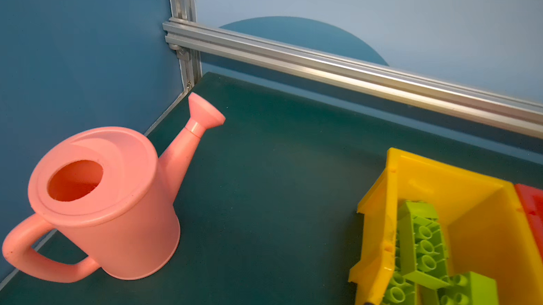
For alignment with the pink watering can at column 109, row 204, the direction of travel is left.
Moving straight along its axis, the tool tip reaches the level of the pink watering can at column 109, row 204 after 7.3 centimeters.
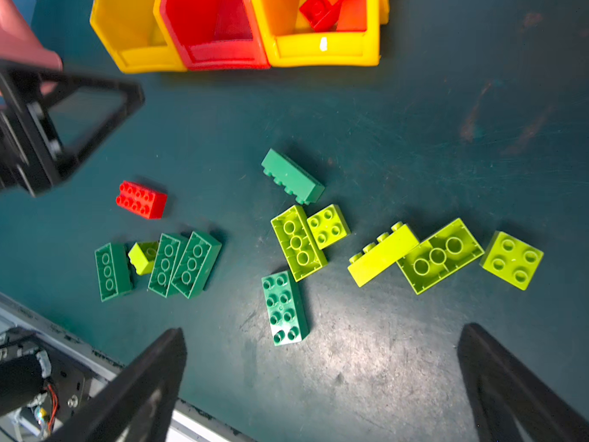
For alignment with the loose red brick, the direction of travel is left.
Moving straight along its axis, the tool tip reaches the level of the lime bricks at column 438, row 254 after 14.3 centimeters.
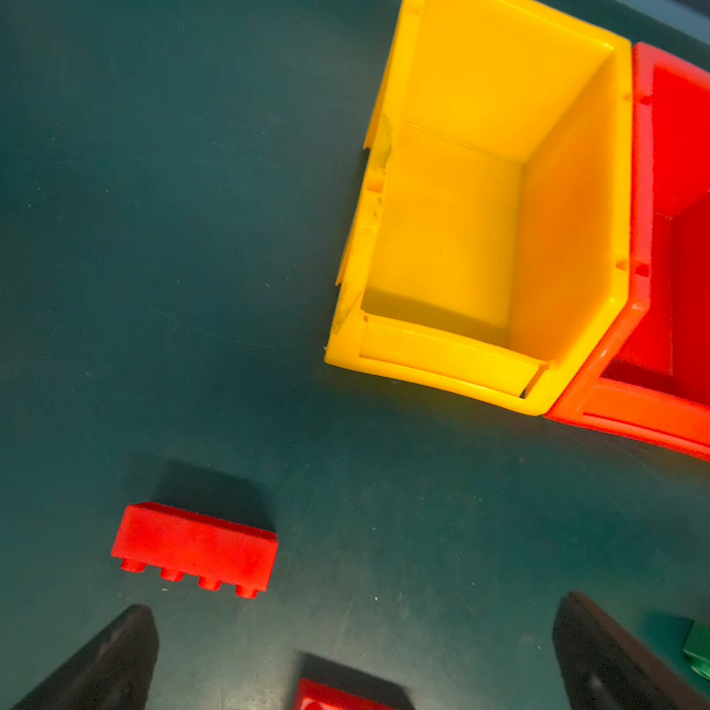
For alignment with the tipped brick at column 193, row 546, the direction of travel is left.
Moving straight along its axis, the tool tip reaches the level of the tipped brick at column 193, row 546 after 5.6 centimeters.
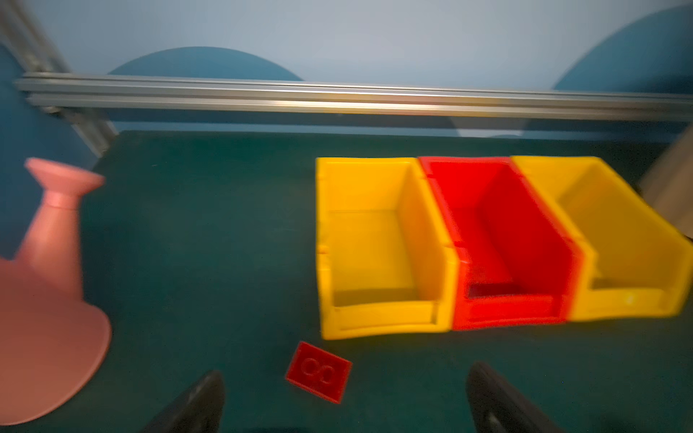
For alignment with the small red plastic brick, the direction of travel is left.
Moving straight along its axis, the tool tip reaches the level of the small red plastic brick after 7.5 centimeters.
